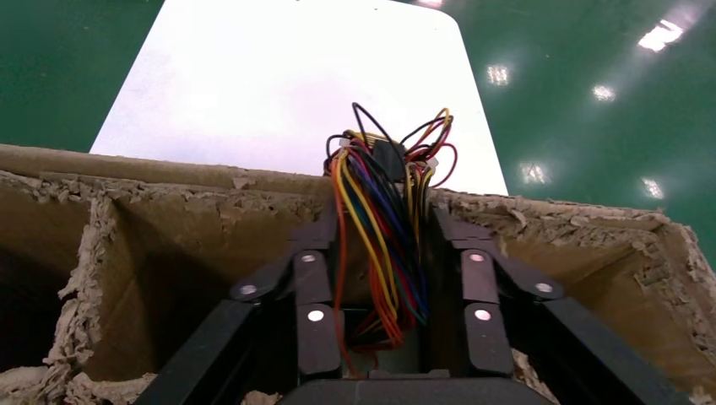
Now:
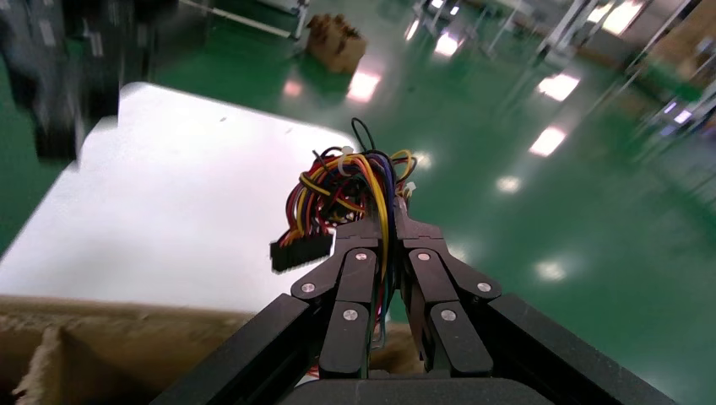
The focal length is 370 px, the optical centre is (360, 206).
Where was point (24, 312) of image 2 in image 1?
[63, 174]
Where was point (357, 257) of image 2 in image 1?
on the gripper
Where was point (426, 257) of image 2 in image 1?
on the gripper
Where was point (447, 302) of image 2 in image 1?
on the gripper
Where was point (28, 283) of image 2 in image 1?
hidden
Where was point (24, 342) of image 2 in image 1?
[76, 221]
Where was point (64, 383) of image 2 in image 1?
[140, 283]
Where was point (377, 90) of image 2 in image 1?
out of view
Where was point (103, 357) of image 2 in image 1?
[187, 251]
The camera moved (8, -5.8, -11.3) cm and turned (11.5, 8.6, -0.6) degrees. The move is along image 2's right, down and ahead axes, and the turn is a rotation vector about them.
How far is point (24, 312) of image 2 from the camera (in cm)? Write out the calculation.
Match in image 1: (63, 174)
Lens distortion: small
Without the rotation = (63, 174) rotated by (-11.5, -8.6, 0.6) degrees = (-42, 246)
Disparity in x = -42 - 24 = -66 px
Pixels from centre = -42 - 360 = -402 px
Depth = (focal length * move right - pixels from centre * move ahead) / disparity = (370 * 8 - (-402) * (-11.3)) / (-66) = (2960 - 4542.6) / (-66) = -1582.6 / (-66) = 24.0 cm
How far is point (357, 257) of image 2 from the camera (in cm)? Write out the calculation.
Match in image 1: it moves with the camera, so can't triangulate
Depth by eye ~ 11.8 cm
